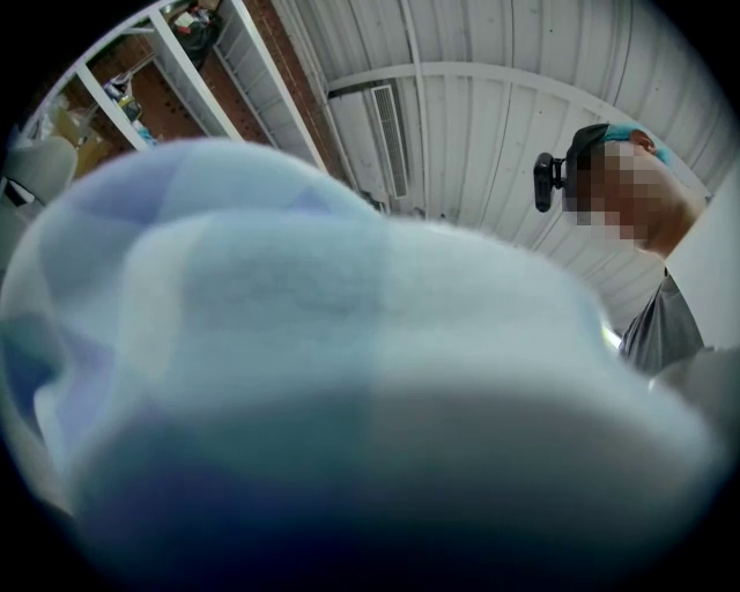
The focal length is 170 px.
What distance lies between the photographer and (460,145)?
4.005 feet

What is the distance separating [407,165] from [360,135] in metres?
0.656

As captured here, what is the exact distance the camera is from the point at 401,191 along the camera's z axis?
6.313ft

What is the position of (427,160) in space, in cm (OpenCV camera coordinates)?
(57.3, -145.8, 156.7)

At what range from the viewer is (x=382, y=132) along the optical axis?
1303 millimetres

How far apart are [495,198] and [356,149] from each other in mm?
1593

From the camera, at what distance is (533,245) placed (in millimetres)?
1541

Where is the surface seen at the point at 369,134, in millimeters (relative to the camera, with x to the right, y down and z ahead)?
(-45, -1599, 1377)

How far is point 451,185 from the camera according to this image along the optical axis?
1669mm

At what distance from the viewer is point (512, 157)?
1018 millimetres

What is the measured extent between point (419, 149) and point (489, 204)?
0.954 metres

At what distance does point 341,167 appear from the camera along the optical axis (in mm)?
1939

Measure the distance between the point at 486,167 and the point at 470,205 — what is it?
1.679 feet

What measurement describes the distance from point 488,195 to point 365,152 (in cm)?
139.0

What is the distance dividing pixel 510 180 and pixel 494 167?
0.655ft

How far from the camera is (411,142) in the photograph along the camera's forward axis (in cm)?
149.2

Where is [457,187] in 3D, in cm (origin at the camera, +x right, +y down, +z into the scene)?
(91.9, -118.7, 164.7)

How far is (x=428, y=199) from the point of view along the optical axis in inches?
79.38
